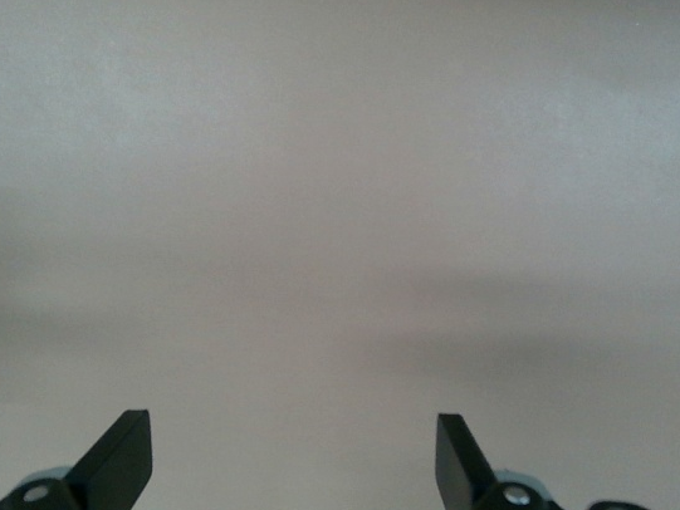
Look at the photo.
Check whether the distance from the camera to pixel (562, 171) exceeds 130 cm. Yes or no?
No.
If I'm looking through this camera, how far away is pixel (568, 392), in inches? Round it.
Approximately 23 in.
